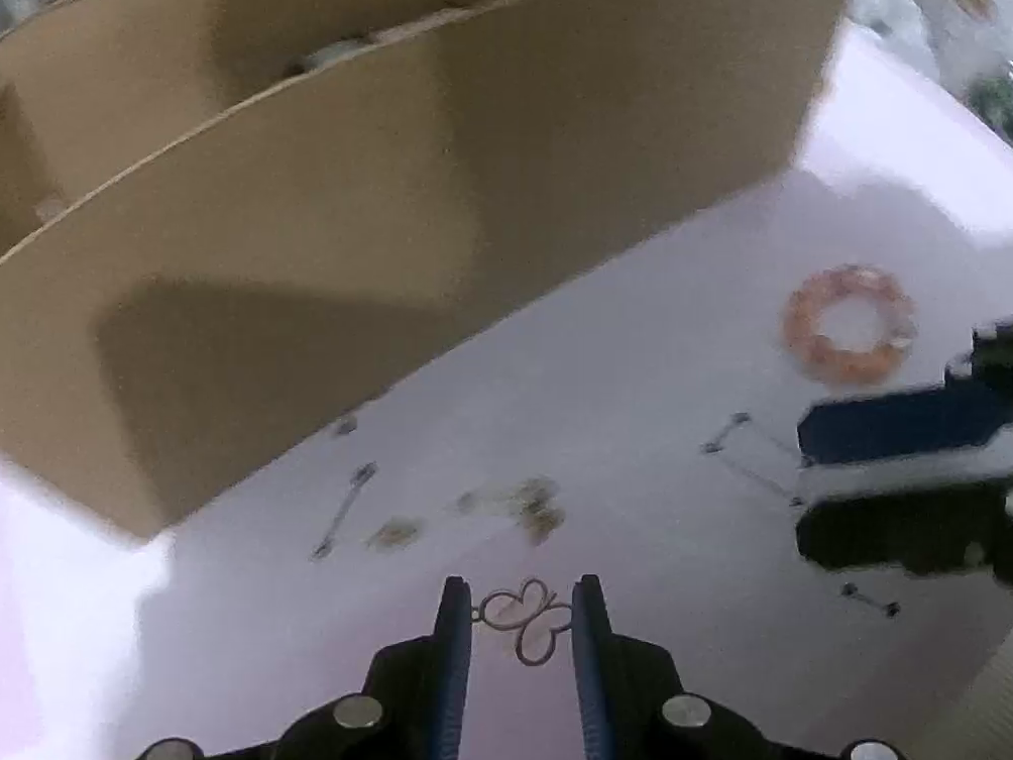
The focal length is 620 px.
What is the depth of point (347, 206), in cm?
11.9
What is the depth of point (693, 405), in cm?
18.5
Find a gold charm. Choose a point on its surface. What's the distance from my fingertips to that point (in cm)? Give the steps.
Where the fingertips would meet: pixel (523, 608), depth ≈ 13.1 cm
Gold charm: pixel (532, 633), depth ≈ 15.9 cm
Ahead = object depth - fingertip depth = 15.9 - 13.1 = 2.8 cm
Right of the fingertips ≈ 0.2 cm
Down from the fingertips ≈ 1.4 cm
Total distance = √(ahead² + right² + down²) = √(2.8² + 0.2² + 1.4²) = 3.1 cm
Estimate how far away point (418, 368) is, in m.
0.192
